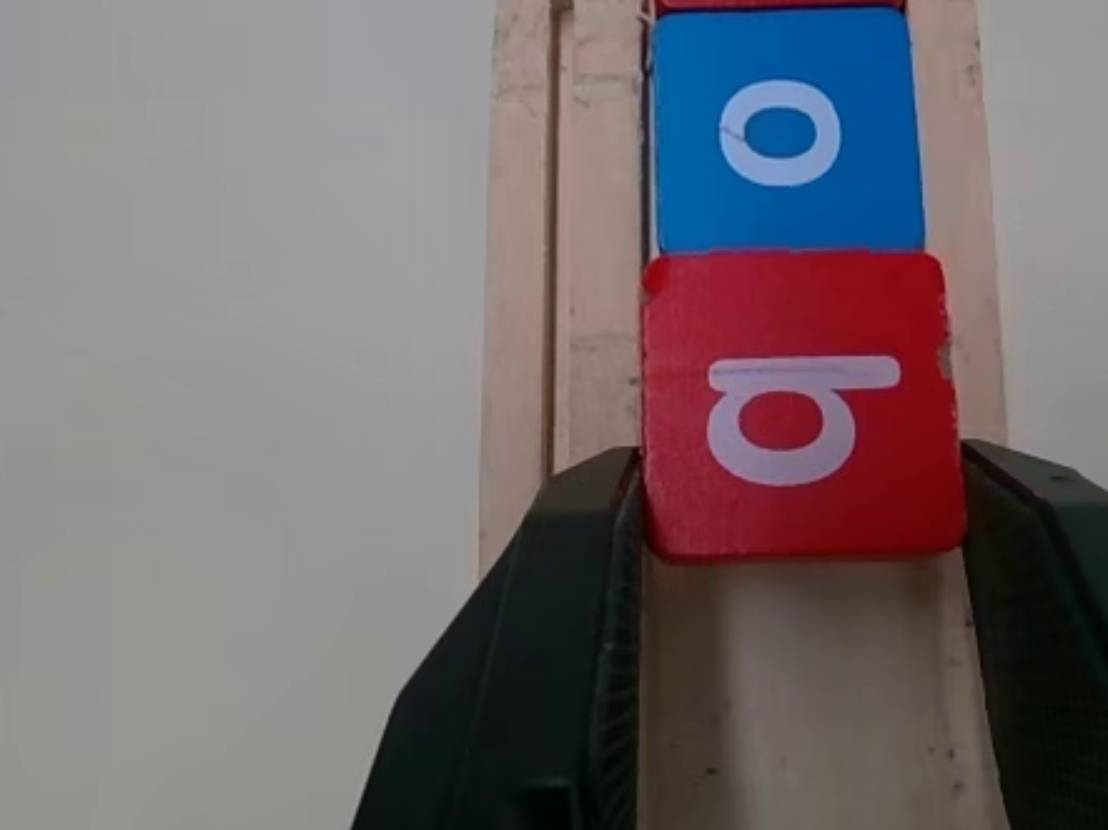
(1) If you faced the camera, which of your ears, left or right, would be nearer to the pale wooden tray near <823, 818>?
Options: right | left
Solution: left
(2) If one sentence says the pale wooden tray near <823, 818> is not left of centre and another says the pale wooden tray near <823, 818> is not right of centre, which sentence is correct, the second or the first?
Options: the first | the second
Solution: the first
